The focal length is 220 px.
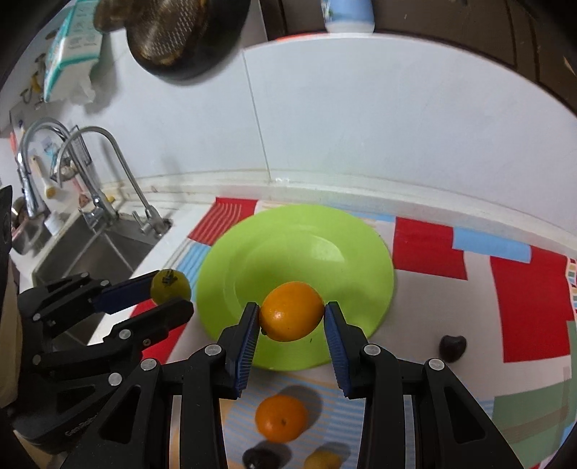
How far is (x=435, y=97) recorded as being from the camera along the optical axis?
16.1 cm

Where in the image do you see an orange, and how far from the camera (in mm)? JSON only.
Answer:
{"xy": [291, 311], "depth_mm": 107}

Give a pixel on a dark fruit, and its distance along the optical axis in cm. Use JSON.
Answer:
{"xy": [452, 347], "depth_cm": 14.7}

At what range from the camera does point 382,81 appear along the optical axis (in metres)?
0.174

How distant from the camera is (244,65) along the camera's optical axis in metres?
0.205

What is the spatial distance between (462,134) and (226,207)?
1.173 ft

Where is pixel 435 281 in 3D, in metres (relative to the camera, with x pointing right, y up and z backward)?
(0.168, -0.039, -0.219)

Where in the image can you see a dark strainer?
(180, 32)

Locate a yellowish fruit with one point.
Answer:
(322, 461)

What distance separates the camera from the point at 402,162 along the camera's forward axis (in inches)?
9.35

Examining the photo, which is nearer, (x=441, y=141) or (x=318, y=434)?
(x=318, y=434)

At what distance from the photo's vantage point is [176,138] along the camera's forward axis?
1.072ft

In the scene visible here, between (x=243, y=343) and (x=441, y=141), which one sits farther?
(x=441, y=141)

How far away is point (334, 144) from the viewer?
256mm

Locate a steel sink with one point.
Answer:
(94, 248)

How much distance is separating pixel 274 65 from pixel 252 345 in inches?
11.08

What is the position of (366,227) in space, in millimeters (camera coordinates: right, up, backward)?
(93, 25, -264)

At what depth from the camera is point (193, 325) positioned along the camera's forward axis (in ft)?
0.743

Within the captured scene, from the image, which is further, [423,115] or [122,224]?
[122,224]

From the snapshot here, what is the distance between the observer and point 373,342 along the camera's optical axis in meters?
0.188

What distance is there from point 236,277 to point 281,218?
10.3 cm

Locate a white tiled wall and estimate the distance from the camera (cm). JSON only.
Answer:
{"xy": [360, 119], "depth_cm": 21.9}

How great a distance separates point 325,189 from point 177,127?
0.278 metres
